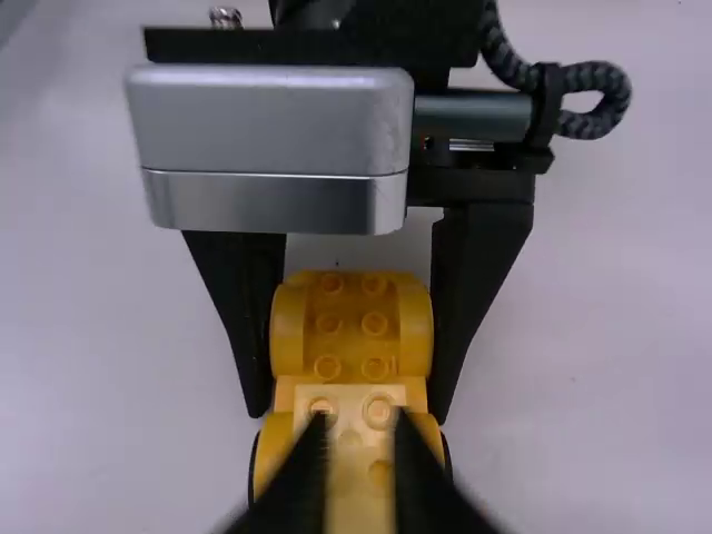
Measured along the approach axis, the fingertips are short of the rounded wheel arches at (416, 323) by 4.6 centimeters.
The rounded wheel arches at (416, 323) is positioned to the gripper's right.
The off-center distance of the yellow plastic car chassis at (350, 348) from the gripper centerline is 0.3 centimeters to the left.
